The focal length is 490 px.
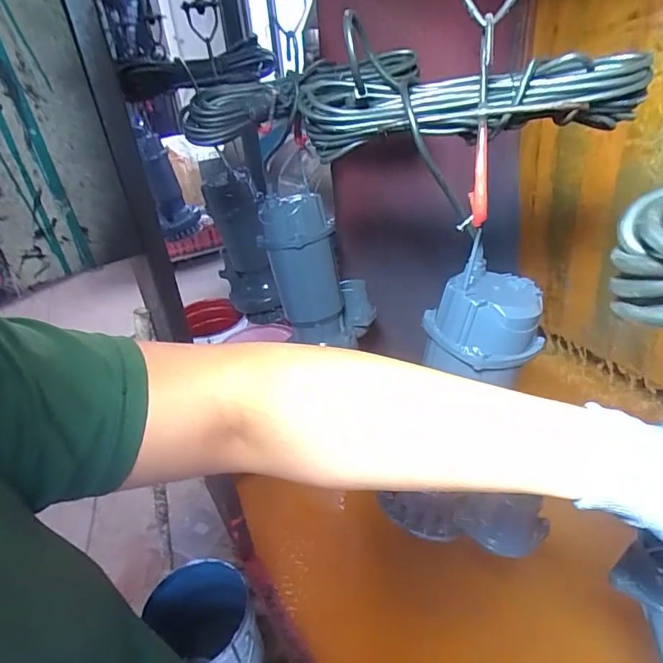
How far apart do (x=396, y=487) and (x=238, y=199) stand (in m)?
0.958

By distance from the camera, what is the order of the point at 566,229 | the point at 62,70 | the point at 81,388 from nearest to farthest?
the point at 81,388 → the point at 62,70 → the point at 566,229

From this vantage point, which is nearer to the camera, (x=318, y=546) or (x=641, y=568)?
(x=641, y=568)

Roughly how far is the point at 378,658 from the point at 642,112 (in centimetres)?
133.8

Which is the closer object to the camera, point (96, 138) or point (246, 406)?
point (246, 406)

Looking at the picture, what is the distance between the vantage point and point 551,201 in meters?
1.349

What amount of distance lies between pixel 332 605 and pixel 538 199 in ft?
3.938

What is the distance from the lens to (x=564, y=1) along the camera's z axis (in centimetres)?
112.4

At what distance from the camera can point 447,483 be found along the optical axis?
0.317 metres

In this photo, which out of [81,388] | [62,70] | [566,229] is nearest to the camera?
[81,388]

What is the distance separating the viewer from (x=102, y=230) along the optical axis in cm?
73.0

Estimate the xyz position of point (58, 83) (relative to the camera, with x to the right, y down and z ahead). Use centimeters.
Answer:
(-35.3, -31.9, 62.9)

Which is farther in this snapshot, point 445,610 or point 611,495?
point 445,610

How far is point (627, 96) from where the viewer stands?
490 mm

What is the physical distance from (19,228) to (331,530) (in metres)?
0.951

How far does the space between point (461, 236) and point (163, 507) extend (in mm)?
1058

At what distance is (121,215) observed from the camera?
2.411 ft

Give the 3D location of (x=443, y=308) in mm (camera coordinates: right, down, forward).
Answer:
(141, -29, 613)

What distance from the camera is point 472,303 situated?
571 millimetres

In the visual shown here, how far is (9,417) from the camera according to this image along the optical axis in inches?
10.47

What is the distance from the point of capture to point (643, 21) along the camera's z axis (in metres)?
1.022

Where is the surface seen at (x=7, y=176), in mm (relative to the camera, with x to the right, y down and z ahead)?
(-424, -202, 637)

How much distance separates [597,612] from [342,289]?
871 mm
